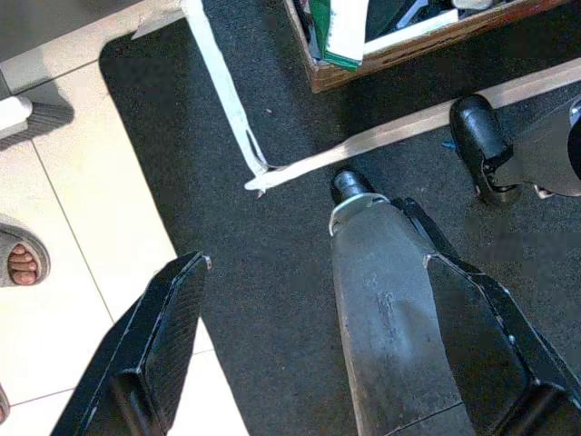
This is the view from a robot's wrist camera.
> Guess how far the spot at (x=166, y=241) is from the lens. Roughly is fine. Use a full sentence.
The depth of the spot at (x=166, y=241) is 0.65m.
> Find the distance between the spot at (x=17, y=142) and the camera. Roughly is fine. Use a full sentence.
From where the picture was taken, the spot at (x=17, y=142) is about 0.65m away.
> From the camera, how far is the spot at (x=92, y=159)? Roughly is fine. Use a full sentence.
The spot at (x=92, y=159) lies at roughly 0.64m from the camera.
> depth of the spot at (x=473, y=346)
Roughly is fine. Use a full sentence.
Seen from the camera, the spot at (x=473, y=346) lies at a depth of 0.08m.
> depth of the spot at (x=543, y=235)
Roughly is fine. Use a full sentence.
The spot at (x=543, y=235) is at a depth of 0.59m.
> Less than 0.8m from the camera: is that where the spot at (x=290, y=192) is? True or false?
true
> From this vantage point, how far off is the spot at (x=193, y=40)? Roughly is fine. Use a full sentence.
The camera sees the spot at (x=193, y=40) at a depth of 0.59m.
